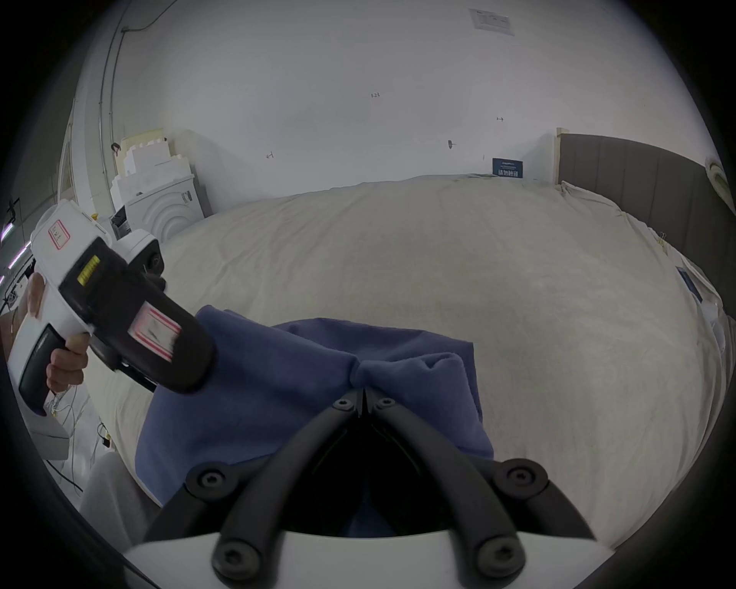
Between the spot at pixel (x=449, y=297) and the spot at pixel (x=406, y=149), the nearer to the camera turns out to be the spot at pixel (x=449, y=297).
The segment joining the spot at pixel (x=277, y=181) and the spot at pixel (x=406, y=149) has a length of 29.5 inches.
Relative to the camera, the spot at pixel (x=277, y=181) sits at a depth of 43.6 inches.
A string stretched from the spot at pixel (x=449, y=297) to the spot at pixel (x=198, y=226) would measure 44.8 inches.
